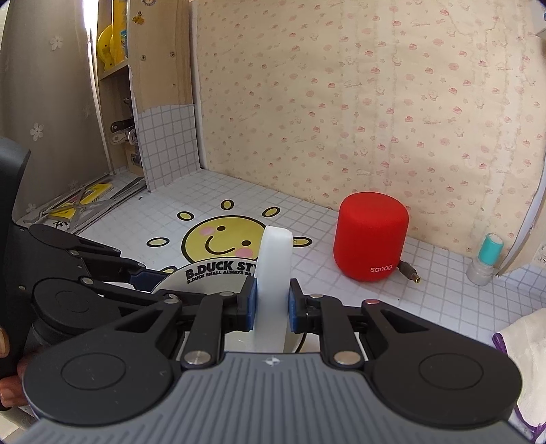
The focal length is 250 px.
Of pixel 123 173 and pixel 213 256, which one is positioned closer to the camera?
pixel 213 256

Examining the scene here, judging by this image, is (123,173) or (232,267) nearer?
(232,267)

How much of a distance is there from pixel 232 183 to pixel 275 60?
0.801 feet

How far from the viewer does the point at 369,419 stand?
35mm

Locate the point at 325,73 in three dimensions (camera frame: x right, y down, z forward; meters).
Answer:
(0.070, -0.201, 0.297)

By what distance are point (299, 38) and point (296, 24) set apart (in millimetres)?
26

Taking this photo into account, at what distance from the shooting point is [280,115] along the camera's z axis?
0.377m

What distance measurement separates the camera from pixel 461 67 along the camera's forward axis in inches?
7.42

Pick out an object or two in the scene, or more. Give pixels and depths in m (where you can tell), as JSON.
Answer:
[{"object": "bowl", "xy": [205, 273], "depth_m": 0.184}, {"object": "white cloth", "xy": [526, 359]}]

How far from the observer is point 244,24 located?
0.320 meters

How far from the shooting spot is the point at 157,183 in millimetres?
470

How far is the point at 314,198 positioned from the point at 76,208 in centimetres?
46.0

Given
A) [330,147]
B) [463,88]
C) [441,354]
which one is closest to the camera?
[441,354]

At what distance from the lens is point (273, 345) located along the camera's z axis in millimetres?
111

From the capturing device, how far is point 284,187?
44.7 cm

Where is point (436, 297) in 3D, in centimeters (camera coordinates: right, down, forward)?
(18.7, 8.6, 24.0)

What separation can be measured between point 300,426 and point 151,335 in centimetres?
4.8

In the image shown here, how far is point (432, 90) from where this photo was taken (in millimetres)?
228
